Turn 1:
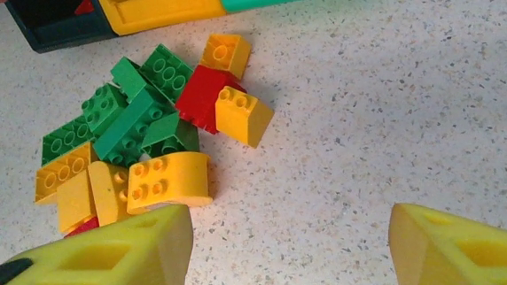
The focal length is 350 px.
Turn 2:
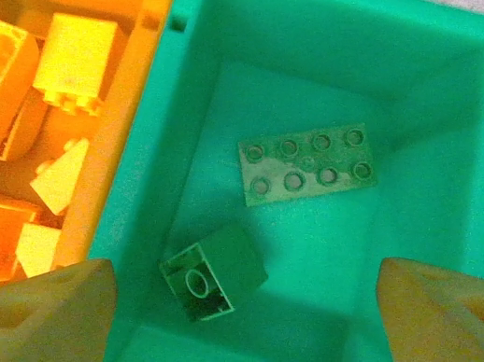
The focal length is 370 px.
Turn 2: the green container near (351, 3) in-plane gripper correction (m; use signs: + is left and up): [-0.04, +0.06]
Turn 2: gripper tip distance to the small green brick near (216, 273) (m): 0.06
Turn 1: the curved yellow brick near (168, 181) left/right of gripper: left
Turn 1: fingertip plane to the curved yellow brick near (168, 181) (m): 0.11
